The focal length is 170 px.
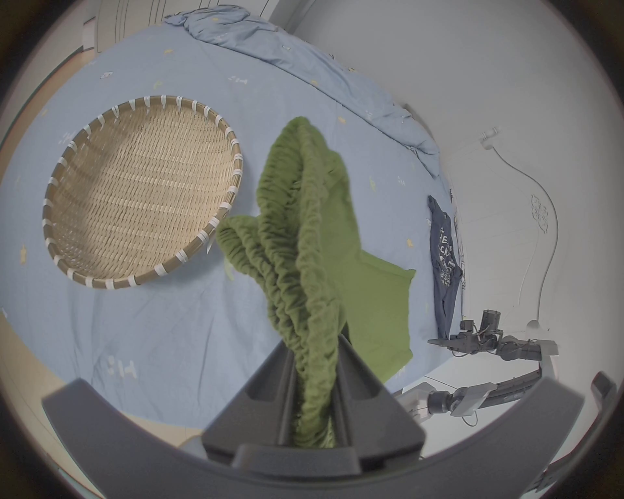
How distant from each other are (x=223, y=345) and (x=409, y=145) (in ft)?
3.40

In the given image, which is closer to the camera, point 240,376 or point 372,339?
point 240,376

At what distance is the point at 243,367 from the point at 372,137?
75.5 cm

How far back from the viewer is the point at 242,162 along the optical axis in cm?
20.1

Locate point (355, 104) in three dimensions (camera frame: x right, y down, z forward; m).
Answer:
(0.165, -0.555, 0.502)

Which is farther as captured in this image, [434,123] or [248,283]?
[434,123]

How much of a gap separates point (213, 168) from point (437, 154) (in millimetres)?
1130

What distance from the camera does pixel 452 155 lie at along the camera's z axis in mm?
965

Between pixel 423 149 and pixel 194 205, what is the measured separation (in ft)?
3.44

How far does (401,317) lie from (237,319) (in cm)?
40.0

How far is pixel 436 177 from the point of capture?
0.80m

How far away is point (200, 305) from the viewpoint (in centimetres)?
20.2

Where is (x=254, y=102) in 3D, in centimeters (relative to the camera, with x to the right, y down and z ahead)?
(-13.5, -34.7, 30.4)

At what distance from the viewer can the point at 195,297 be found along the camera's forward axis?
0.20 metres

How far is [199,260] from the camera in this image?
0.21 m

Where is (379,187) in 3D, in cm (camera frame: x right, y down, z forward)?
(20.5, -18.9, 47.0)

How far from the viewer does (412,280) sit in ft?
1.55

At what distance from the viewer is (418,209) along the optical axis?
1.936ft

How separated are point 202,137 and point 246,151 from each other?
8.5 centimetres

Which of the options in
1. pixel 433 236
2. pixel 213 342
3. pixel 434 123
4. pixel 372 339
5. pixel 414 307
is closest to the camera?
pixel 213 342

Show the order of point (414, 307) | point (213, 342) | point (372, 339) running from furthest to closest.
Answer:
point (414, 307) → point (372, 339) → point (213, 342)

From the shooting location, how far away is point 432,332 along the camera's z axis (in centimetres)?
49.9
